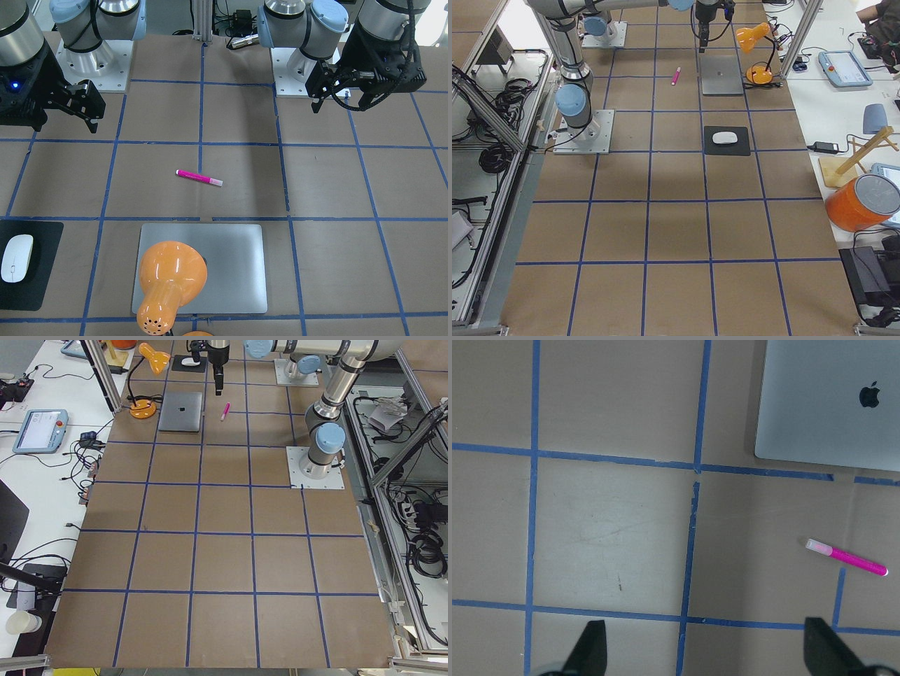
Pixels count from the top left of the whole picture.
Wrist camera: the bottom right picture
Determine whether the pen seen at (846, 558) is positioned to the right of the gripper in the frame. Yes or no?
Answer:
Yes.
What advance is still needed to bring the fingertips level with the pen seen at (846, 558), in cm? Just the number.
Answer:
32.7
